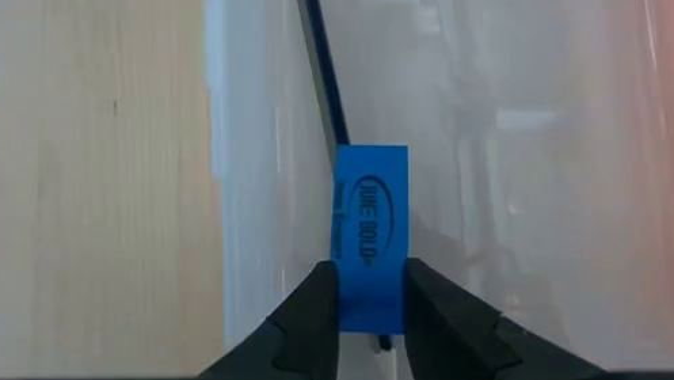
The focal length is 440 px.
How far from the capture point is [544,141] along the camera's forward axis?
13.7 centimetres

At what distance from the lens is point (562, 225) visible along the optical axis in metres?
0.132

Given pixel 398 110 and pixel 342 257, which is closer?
pixel 342 257

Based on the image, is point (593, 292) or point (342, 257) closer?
point (342, 257)

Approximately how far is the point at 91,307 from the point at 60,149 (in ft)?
0.171

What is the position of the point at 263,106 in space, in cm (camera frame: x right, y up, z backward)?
(-2.4, 2.7, -14.2)

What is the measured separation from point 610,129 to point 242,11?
0.123 m

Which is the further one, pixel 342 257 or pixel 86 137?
pixel 86 137

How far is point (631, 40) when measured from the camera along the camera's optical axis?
0.454 feet

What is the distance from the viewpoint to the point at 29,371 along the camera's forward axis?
131mm

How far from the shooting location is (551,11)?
0.469ft

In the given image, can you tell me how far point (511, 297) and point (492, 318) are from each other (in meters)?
0.061

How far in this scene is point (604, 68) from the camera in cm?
13.9

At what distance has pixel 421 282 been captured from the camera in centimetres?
9.2

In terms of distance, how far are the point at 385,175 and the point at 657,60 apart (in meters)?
0.093

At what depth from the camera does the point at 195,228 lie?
137 millimetres

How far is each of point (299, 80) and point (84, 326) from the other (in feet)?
0.335

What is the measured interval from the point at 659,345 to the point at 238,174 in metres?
0.136

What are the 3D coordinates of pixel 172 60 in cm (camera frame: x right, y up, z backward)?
(-5.4, 4.2, -14.6)

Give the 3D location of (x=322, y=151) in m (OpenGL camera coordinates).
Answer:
(-0.005, 0.012, -0.137)

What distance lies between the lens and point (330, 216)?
0.134m
